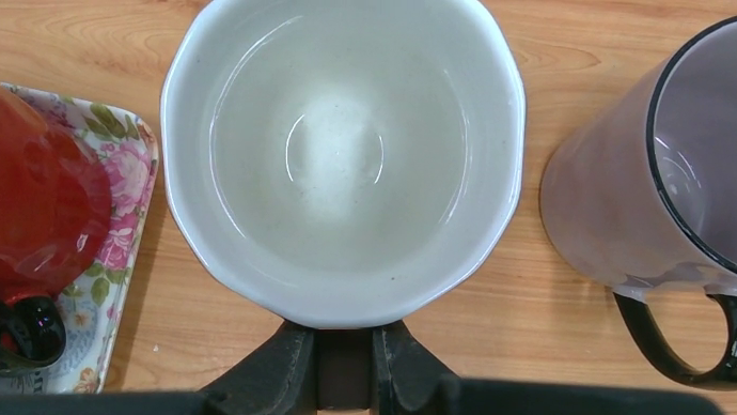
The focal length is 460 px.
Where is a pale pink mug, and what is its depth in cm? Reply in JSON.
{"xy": [634, 213], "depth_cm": 15.1}
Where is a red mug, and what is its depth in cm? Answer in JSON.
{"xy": [2, 189], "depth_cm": 14.8}
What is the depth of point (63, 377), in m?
0.21
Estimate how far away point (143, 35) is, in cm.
23.0
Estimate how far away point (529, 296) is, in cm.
22.0
